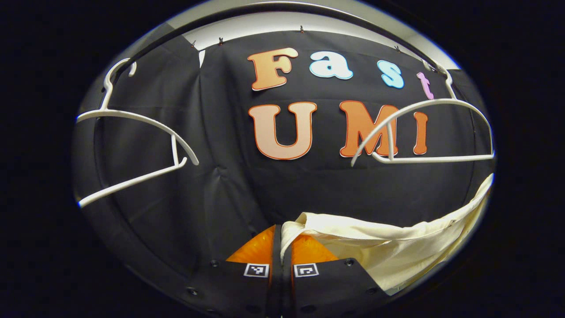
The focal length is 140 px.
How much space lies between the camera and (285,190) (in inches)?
30.82

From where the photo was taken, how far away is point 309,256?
80 mm

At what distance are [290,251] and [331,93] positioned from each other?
73.8 centimetres

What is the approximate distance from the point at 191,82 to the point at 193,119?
0.872 ft

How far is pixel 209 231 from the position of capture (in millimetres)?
574

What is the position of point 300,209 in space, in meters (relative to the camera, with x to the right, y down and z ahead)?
(0.104, 0.319, 0.787)

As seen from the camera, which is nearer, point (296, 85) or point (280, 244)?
point (280, 244)

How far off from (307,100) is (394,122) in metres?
0.511

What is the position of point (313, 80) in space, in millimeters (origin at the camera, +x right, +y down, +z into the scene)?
(159, -475, 605)

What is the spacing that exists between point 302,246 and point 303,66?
83.4 centimetres

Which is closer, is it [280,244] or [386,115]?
[280,244]

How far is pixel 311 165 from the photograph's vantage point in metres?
0.710

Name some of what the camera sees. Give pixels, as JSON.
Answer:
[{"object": "cream garment", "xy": [397, 251]}]

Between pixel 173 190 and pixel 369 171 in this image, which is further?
pixel 369 171

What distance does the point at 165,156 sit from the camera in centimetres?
41.1

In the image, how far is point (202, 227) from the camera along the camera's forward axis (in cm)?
54.3

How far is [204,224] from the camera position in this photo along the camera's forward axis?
562 mm

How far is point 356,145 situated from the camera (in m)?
0.642
